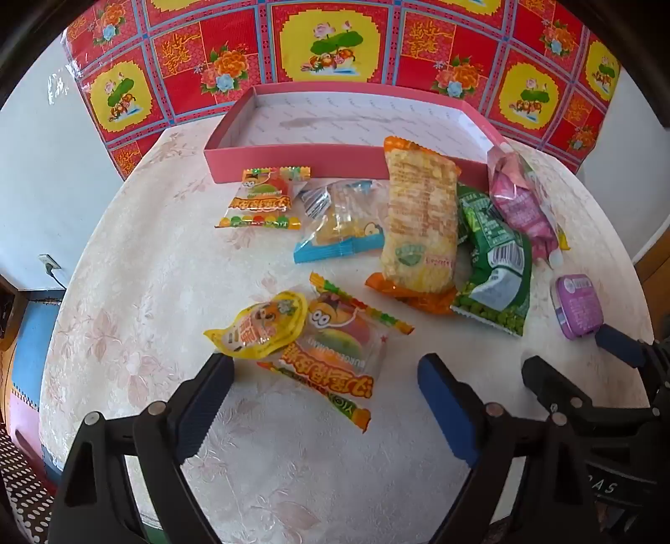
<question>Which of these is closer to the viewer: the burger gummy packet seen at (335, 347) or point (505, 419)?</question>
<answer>point (505, 419)</answer>
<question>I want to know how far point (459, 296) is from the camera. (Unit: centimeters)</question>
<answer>about 11 cm</answer>
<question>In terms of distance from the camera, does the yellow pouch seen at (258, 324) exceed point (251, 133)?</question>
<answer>no</answer>
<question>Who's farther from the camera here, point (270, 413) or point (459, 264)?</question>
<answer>point (459, 264)</answer>
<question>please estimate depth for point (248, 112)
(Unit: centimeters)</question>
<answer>about 24 cm</answer>
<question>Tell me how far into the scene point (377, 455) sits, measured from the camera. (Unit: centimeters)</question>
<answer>about 10 cm</answer>
